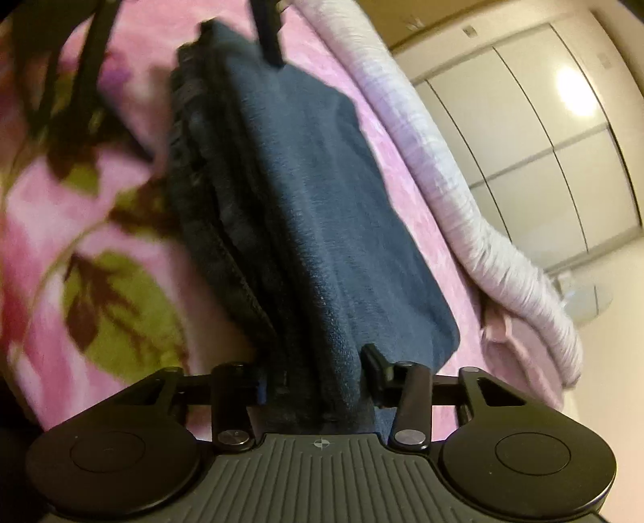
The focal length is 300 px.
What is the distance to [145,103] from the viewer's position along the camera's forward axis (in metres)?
0.143

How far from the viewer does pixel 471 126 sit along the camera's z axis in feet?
5.228

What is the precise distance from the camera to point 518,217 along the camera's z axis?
5.462 feet

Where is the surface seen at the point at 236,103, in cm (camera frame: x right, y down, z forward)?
(-4.4, -8.7, 12.4)

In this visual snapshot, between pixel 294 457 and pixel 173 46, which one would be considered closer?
pixel 294 457

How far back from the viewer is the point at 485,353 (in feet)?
2.165

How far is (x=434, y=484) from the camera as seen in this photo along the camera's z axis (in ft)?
0.137

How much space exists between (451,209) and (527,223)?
141.2 cm

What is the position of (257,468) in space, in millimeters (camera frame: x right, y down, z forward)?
(-13, 36, 48)

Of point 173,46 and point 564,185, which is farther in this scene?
point 564,185

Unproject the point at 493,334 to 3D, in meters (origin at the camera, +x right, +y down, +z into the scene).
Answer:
(0.433, 0.141, 0.672)

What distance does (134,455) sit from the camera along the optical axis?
0.045 meters

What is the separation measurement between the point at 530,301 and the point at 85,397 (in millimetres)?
850

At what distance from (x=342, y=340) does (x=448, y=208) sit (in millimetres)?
700

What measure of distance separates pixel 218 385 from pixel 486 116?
2100mm

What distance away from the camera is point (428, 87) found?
1.601 m

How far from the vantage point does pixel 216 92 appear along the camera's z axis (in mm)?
132

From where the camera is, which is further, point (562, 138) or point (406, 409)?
point (562, 138)

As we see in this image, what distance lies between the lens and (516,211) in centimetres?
165.7

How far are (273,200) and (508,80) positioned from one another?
213.3 centimetres

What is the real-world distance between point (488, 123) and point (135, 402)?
2119mm

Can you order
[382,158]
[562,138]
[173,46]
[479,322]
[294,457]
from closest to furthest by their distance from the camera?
[294,457]
[173,46]
[382,158]
[479,322]
[562,138]

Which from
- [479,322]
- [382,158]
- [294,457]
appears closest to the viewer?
[294,457]
